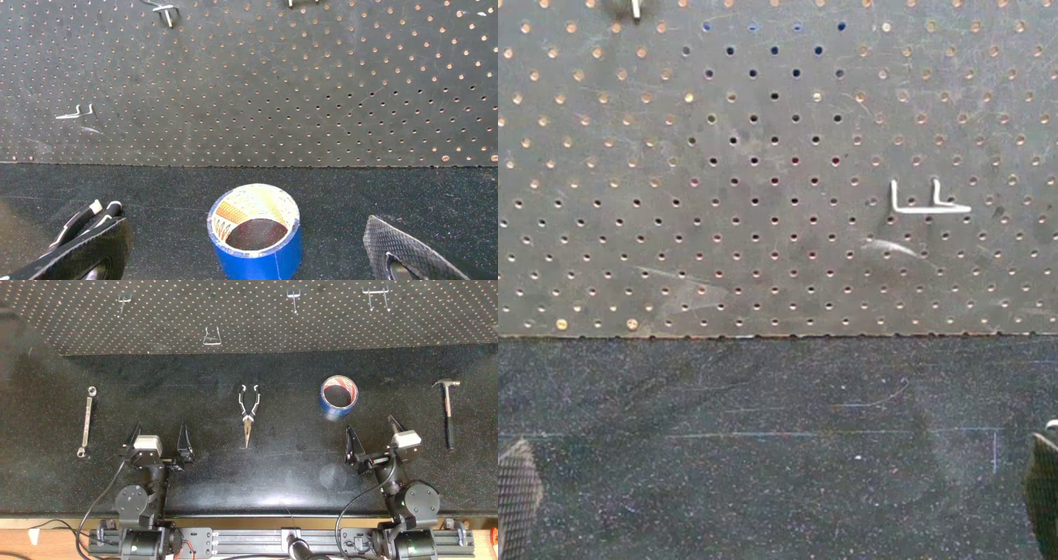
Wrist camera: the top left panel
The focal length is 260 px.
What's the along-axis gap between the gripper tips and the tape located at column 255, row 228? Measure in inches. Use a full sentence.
The remaining forward travel before the fingers are even with the tape located at column 255, row 228 is 5.4 in.
